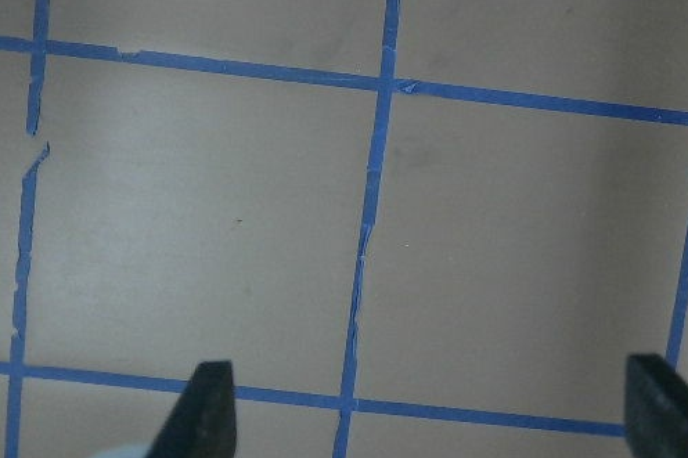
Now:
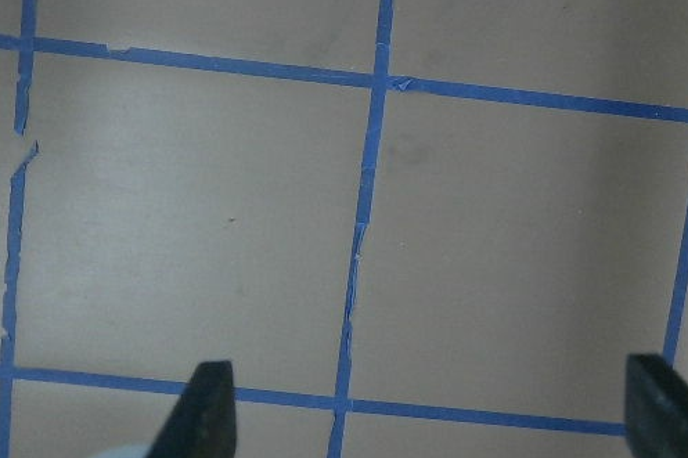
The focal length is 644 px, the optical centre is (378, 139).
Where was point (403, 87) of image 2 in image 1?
[409, 90]
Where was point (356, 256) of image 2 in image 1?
[362, 257]
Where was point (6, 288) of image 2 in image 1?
[17, 287]
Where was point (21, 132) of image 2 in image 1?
[33, 133]
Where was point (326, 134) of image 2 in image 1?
[332, 137]
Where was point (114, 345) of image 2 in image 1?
[122, 344]
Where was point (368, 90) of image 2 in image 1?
[375, 93]
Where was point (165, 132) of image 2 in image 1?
[174, 133]
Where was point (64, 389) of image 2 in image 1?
[73, 387]
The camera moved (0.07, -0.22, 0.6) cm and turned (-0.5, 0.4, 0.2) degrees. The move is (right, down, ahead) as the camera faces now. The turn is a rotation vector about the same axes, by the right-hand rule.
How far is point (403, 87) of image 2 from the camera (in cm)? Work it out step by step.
In image 1: (409, 90)
Lens distortion: small
With the camera's turn undone = (409, 90) rotated by (0.5, -0.4, -0.2) degrees = (404, 84)
Disparity in y = 84 - 87 = -3 px, too small to triangulate
Estimated depth ≈ 45.3 cm
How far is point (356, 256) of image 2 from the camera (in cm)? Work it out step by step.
In image 1: (362, 257)
Lens distortion: small
With the camera's turn undone = (362, 257) rotated by (0.5, -0.4, -0.2) degrees = (358, 251)
Disparity in y = 251 - 256 = -5 px, too small to triangulate
Estimated depth ≈ 46.7 cm
